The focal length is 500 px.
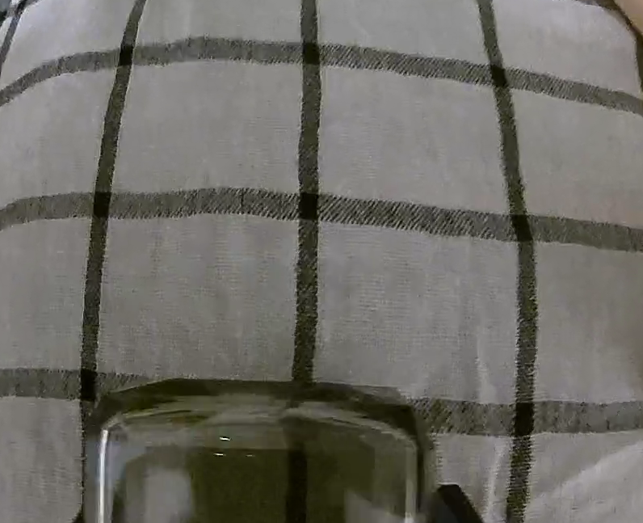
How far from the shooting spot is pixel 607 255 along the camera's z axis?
12.9 cm

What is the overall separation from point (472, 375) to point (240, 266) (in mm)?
66

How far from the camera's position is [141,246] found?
13.1cm

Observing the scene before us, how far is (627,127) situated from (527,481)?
0.116m

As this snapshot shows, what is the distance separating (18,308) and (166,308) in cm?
4.8

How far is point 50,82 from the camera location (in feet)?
0.481

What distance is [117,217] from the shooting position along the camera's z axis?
0.134m

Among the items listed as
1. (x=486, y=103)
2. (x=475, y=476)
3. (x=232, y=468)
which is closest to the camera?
(x=232, y=468)

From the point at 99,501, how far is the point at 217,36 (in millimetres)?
137

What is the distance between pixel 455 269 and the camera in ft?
0.419

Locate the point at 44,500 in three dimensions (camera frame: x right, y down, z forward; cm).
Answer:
(-7.9, 6.5, 11.3)

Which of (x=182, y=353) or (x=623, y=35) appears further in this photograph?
(x=623, y=35)

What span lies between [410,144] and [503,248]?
0.125 ft

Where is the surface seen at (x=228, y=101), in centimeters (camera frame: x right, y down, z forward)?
(-2.6, -4.8, 14.2)

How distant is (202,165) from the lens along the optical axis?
0.448 ft

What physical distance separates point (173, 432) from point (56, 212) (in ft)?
0.300

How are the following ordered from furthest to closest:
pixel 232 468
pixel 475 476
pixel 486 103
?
pixel 486 103, pixel 475 476, pixel 232 468

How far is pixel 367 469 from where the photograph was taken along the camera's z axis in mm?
78

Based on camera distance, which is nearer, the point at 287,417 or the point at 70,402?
the point at 287,417

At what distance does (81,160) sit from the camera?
0.138 metres

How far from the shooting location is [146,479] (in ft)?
0.241

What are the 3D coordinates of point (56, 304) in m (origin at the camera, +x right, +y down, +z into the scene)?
(-0.075, 0.010, 0.128)
